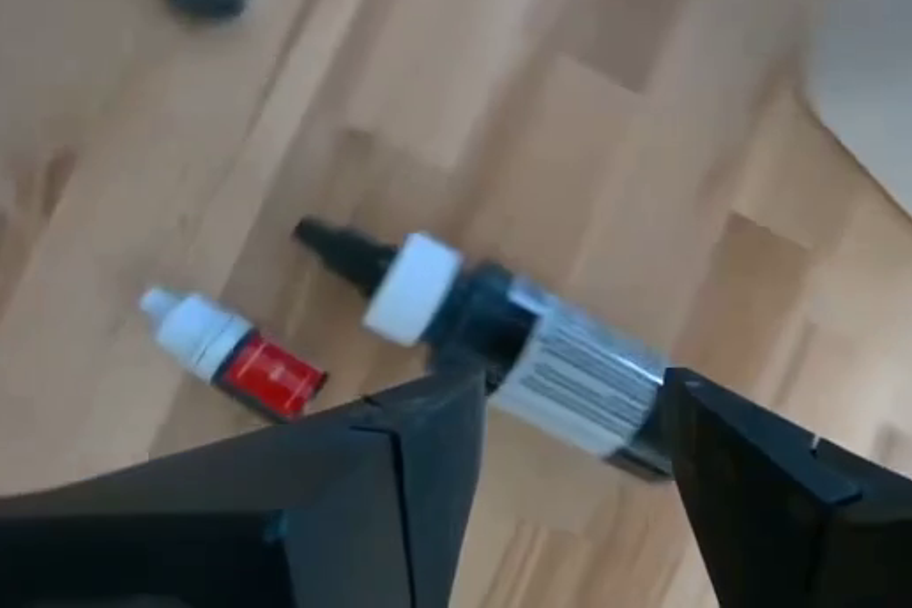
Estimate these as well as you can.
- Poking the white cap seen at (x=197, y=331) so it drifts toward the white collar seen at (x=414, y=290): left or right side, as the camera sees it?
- left
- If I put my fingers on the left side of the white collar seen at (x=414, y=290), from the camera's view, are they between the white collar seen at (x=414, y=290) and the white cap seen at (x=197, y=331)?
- yes
